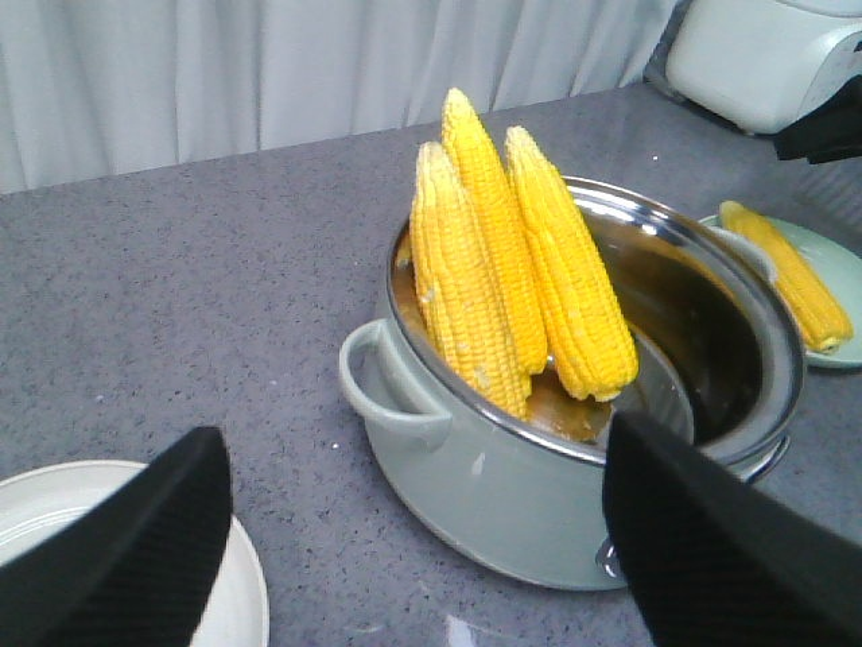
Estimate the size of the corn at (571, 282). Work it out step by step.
Physical span ≈ 18.1 cm
Opposite edges: (527, 133), (607, 400)
Span in pixels = sqrt((607 - 527)^2 + (400 - 133)^2) = 279 px
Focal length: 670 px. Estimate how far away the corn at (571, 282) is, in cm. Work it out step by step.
Depth = focal length * physical span / span in pixels = 670 * 18.1 / 279 = 43.5 cm
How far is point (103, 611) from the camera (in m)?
0.073
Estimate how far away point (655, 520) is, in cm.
10.0
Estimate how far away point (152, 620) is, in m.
0.088
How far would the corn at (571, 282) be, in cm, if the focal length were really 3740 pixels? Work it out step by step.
Depth = focal length * physical span / span in pixels = 3740 * 18.1 / 279 = 242.6 cm
